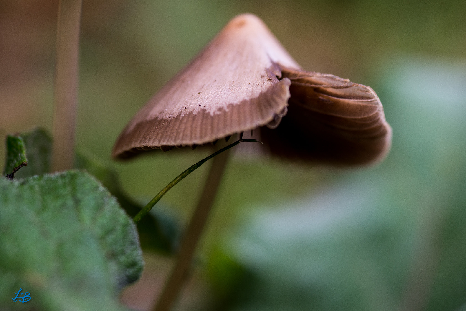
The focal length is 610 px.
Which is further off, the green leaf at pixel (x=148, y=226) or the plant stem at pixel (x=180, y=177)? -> green leaf
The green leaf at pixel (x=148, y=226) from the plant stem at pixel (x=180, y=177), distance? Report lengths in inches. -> 0.9
